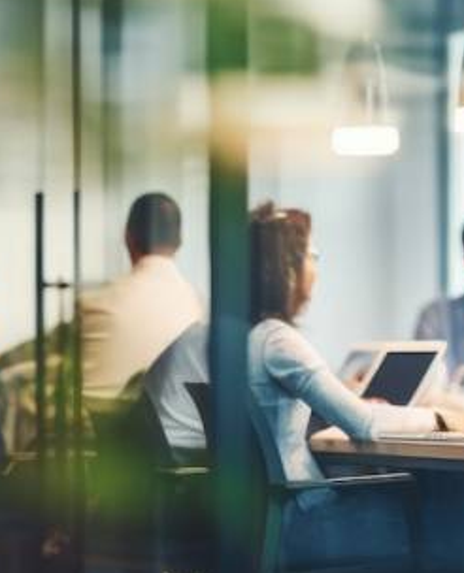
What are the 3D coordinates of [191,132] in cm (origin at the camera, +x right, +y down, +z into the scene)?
(-6, -23, 323)

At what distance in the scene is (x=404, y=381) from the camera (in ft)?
19.2

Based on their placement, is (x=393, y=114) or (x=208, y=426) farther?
(x=393, y=114)

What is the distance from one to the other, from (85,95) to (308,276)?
1120 mm

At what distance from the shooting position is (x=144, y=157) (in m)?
3.38

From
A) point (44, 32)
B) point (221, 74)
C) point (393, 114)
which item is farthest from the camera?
point (393, 114)

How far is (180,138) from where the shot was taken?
3264 mm

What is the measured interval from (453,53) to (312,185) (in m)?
5.39

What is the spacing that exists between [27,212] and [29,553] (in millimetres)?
627

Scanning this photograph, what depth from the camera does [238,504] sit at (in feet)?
11.0

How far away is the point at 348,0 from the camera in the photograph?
9.05 metres

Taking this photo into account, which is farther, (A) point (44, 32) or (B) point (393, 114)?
(B) point (393, 114)

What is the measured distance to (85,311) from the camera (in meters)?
3.67

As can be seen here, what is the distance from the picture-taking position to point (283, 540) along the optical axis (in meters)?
4.70

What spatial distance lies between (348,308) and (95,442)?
14.9ft

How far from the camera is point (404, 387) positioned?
19.1ft

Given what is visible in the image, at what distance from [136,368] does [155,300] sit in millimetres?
231

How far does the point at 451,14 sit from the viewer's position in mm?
9315

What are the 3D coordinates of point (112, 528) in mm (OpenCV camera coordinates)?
(-208, 421, 3685)

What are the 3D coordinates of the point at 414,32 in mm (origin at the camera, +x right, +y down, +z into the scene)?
(801, -1115, 9366)

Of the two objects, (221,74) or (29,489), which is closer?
(221,74)

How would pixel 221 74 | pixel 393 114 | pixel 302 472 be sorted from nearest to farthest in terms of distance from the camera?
pixel 221 74 < pixel 302 472 < pixel 393 114

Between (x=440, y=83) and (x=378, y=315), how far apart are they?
166 cm
